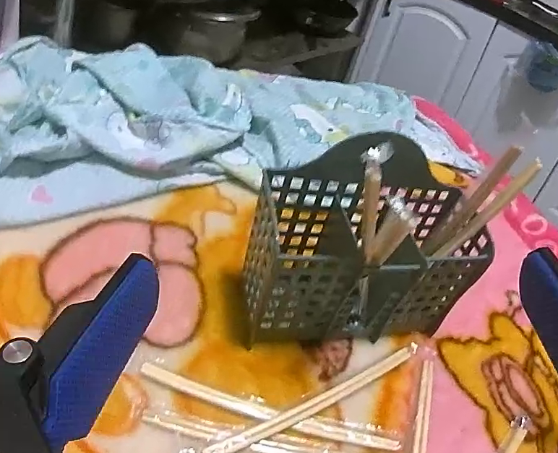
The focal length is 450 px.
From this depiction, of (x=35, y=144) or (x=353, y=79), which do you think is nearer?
(x=35, y=144)

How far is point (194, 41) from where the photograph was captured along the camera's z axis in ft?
2.975

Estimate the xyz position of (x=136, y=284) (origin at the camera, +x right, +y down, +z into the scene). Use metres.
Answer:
(-0.036, 0.015, 0.108)

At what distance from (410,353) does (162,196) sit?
27.7cm

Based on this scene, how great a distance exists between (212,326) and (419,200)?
199 mm

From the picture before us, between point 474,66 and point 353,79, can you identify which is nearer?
point 474,66

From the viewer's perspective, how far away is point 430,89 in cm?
146.1

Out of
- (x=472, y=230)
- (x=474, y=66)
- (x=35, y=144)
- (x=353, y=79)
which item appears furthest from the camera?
(x=353, y=79)

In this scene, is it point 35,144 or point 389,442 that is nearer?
point 389,442

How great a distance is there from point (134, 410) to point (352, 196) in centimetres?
23.1

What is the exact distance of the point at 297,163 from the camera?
1.592 ft

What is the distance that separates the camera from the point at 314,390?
12.84 inches

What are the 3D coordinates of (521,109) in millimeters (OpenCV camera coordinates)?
(810, -369, 1296)

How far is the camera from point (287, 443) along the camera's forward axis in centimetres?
28.7

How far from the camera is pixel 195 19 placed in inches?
34.20

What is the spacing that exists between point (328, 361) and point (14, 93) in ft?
1.498

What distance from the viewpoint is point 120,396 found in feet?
0.933

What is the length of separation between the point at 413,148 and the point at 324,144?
236mm

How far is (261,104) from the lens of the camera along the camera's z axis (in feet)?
1.792

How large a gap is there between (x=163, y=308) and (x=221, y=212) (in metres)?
0.130

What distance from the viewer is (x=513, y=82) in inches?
49.97

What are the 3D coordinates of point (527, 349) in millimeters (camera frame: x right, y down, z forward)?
(245, 137, 394)

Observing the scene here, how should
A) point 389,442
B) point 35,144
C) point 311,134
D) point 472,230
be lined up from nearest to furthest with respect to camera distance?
point 389,442, point 472,230, point 35,144, point 311,134
